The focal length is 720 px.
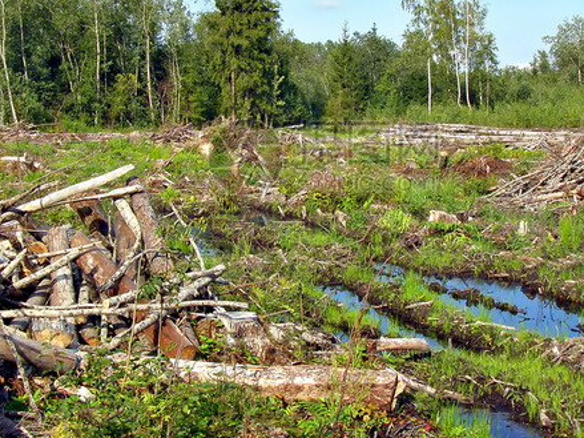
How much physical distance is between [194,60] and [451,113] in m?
16.6

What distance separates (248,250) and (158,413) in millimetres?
7033

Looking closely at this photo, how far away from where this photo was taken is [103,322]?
23.7ft

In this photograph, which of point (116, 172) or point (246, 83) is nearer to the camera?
point (116, 172)

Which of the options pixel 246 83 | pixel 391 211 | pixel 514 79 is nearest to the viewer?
pixel 391 211

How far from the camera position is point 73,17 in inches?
1910

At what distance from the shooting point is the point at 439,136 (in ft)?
93.8

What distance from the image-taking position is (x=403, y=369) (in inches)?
301

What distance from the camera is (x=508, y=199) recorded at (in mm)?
17021

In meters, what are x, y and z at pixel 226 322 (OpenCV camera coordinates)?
(-0.66, 1.04, 7.49)

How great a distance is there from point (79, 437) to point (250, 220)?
11.6 m

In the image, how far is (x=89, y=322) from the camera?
7.28 meters

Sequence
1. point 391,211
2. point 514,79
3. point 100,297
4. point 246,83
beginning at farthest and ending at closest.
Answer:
1. point 514,79
2. point 246,83
3. point 391,211
4. point 100,297

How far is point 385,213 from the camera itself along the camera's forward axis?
15478 millimetres

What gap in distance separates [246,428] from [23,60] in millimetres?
46102

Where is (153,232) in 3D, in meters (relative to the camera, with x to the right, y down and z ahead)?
(-1.59, 0.14, 8.43)

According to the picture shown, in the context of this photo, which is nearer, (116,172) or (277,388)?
(277,388)

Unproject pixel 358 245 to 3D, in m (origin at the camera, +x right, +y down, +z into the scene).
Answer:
(1.23, 0.48, 13.30)

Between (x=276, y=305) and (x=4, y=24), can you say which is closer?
(x=276, y=305)

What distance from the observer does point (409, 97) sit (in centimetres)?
5261

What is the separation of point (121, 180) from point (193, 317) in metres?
2.17

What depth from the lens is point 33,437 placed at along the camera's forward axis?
211 inches

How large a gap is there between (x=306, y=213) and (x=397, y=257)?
13.3ft
